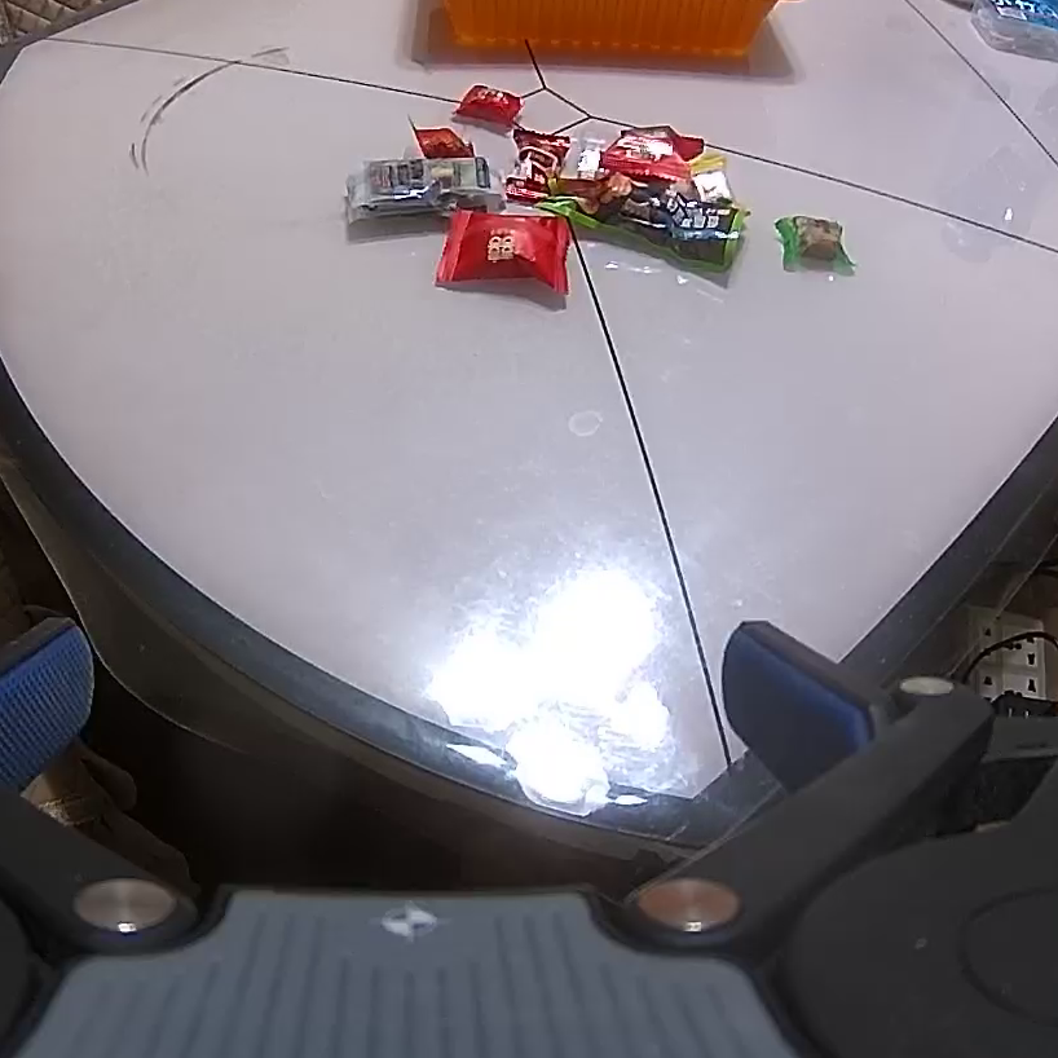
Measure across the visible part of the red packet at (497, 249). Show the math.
Physical span ≈ 6.4 cm
Opposite edges: (445, 245), (566, 256)
Span in pixels = √((566 − 445)² + (256 − 245)²) = 121 px
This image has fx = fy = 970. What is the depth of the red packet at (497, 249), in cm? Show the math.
Distance from the camera = focal length × physical span ÷ span in pixels = 970 × 6.4 ÷ 121 = 51.3 cm
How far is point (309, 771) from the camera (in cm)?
37.8
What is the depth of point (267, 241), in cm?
54.1
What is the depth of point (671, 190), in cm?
51.1
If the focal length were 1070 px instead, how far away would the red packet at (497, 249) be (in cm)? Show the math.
Distance from the camera = focal length × physical span ÷ span in pixels = 1070 × 6.4 ÷ 121 = 56.6 cm
